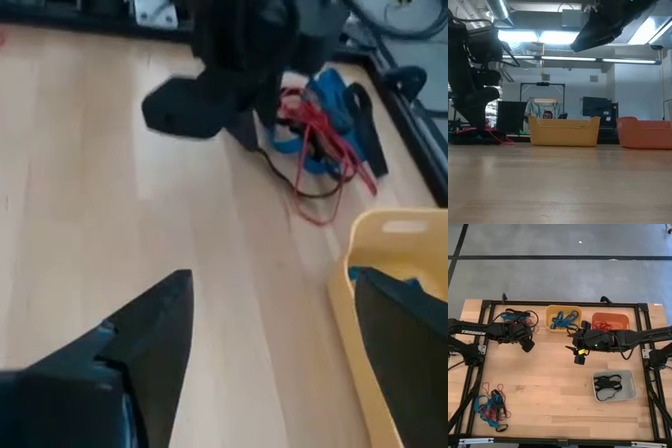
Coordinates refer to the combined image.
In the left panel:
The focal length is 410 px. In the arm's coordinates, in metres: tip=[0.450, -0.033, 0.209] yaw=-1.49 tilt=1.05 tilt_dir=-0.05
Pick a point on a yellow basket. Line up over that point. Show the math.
Yellow basket: at (444, 286)
Going straight down, the gripper lands at: (175, 439)
Gap right in the picture ~ 0.237 m
Gap up in the picture ~ 0.134 m
Picture right, in the arm's axes = (cos(yaw), sin(yaw)) = (cos(-1.49), sin(-1.49)) = (0.081, -0.997)
Picture up, in the arm's axes = (-sin(yaw), cos(yaw)) = (0.997, 0.081)
Move = gap right * picture right + gap up * picture up = 0.237 * (0.081, -0.997) + 0.134 * (0.997, 0.081) = (0.153, -0.225) m
New position = tip + move = (0.450, -0.033) + (0.153, -0.225) = (0.603, -0.258) m
Length of the move = sqrt(0.153**2 + (-0.225)**2) = 0.272 m
Lined up already (within 0.02 m)? 0.272 >= 0.02, so no
